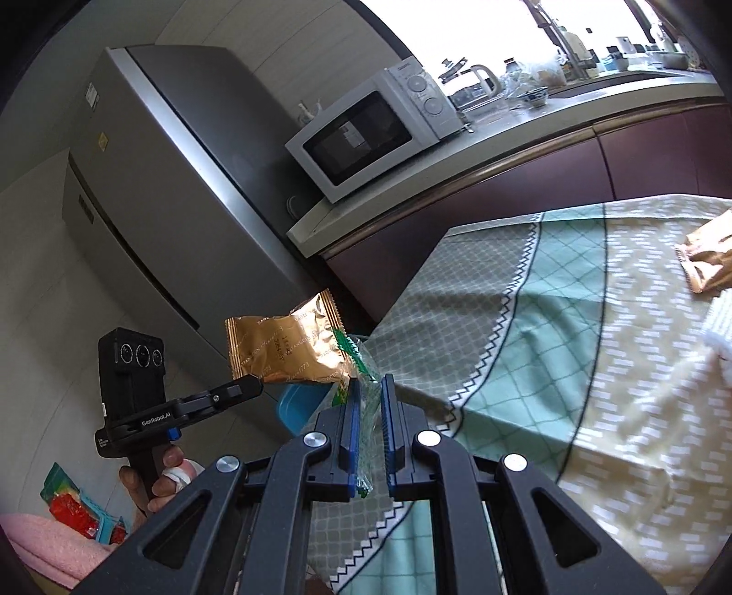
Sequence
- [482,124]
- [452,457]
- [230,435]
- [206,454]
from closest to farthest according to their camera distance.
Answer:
[452,457] < [482,124] < [206,454] < [230,435]

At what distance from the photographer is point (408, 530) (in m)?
0.144

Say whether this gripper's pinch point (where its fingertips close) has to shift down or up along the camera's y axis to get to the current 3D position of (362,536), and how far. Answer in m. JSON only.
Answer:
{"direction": "down", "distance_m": 0.120}

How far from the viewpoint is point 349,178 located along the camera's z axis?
723 mm

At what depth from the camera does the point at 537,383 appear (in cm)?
16.6

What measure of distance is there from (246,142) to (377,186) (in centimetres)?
42.0

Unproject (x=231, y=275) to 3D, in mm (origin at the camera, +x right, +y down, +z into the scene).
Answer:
(-354, -108, 663)

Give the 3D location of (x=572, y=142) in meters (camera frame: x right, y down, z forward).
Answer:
(0.400, -0.343, 0.359)

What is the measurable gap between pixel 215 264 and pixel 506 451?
73.3 cm

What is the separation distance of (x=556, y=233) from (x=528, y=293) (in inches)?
4.11

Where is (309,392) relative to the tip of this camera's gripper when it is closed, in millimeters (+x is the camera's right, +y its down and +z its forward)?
(-106, 99, 360)

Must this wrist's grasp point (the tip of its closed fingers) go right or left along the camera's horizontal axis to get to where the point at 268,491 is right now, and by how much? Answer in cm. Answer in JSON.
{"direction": "left", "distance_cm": 2.6}

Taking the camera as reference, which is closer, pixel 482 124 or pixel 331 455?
pixel 331 455

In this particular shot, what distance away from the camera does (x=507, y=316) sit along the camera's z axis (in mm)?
226

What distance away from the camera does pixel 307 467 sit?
7.1 cm

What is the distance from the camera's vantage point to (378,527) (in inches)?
6.17

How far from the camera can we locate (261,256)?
60.6 centimetres

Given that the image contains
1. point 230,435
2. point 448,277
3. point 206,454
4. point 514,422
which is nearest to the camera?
point 514,422

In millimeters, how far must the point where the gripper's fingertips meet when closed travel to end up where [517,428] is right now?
101

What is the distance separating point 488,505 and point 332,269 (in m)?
0.671

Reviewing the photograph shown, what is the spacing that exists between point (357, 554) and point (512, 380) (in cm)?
16.9

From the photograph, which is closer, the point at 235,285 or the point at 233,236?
the point at 233,236

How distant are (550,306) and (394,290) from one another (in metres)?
0.517

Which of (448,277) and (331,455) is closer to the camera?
(331,455)

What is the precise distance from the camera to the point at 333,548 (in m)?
0.157

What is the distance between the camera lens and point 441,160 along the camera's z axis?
0.472m

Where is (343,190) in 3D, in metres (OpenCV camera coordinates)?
(-0.069, -0.365, 0.750)
